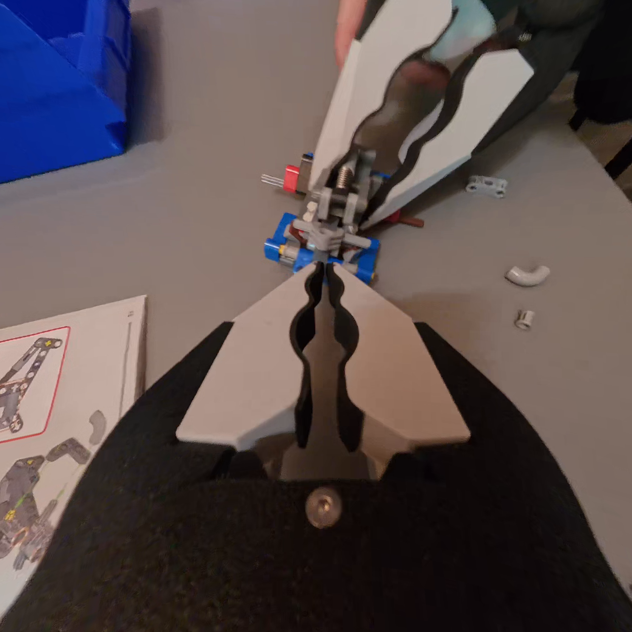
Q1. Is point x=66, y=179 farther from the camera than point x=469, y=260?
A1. yep

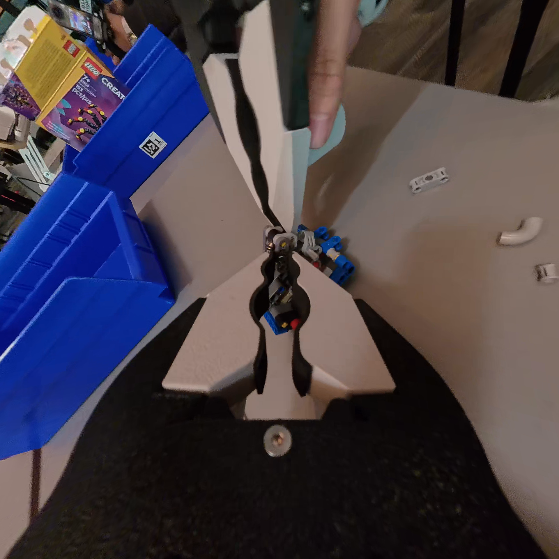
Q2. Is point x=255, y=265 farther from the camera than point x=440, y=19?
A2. nope

